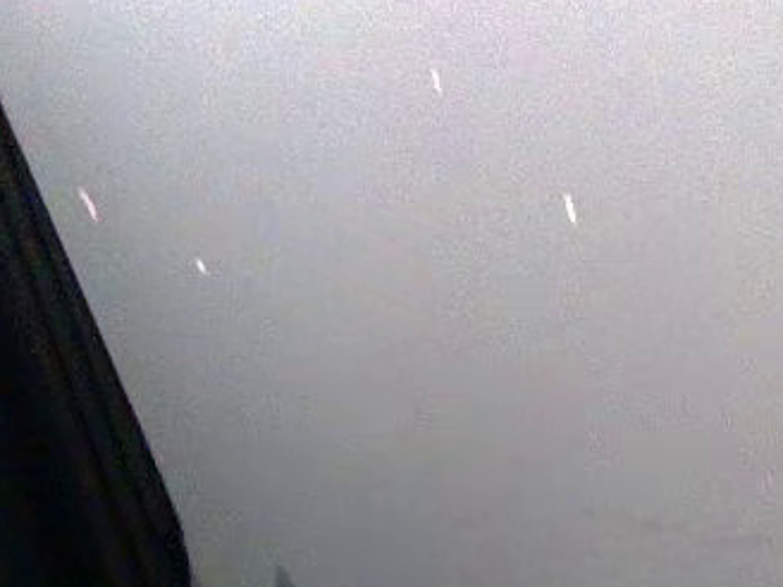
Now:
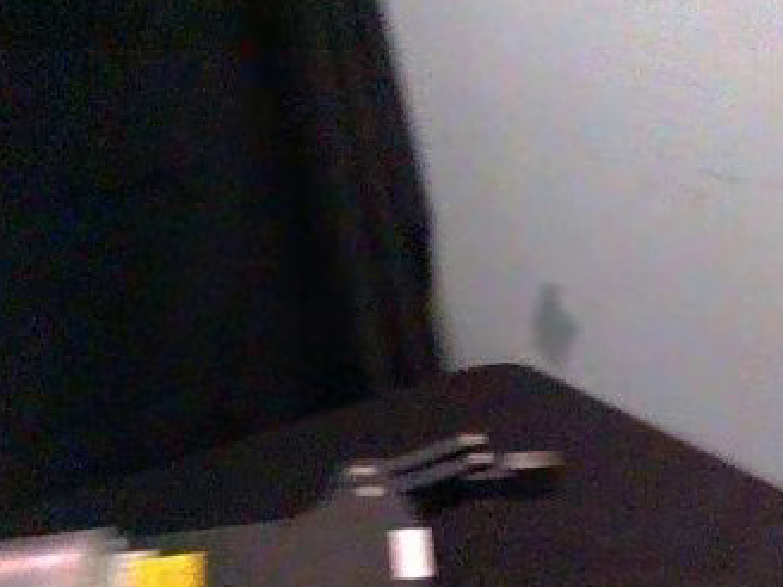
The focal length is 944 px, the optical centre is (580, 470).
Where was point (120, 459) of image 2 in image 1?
out of view
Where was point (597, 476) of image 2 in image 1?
out of view
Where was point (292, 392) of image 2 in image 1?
out of view
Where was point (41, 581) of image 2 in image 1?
out of view
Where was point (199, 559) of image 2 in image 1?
out of view
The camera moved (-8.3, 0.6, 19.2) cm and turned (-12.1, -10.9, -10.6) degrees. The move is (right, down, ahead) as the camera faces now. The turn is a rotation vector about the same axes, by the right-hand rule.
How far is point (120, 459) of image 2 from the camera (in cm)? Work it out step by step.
Match in image 1: out of view, so can't triangulate
Estimated depth ~ 85.1 cm
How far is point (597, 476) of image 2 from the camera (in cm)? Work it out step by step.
Match in image 1: out of view, so can't triangulate
Estimated depth ~ 61.9 cm
